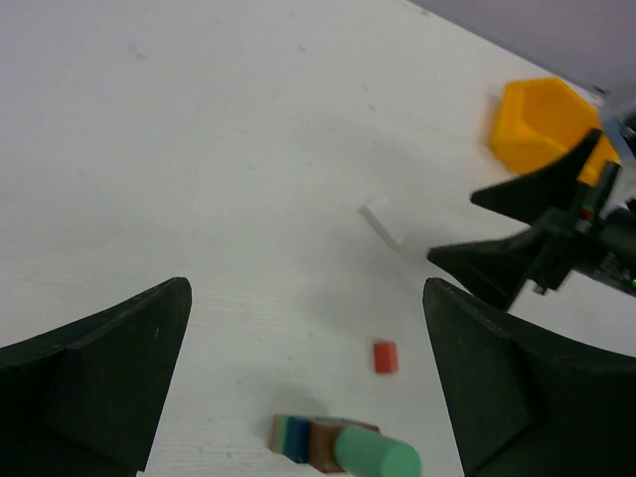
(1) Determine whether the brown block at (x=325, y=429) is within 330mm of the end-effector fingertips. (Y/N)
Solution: Y.
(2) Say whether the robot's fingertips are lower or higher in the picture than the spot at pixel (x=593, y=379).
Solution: Higher.
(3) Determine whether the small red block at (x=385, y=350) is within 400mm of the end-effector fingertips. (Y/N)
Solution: Y.
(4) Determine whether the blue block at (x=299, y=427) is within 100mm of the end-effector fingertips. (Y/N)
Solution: N.
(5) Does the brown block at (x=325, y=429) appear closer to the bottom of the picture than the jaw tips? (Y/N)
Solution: Y.
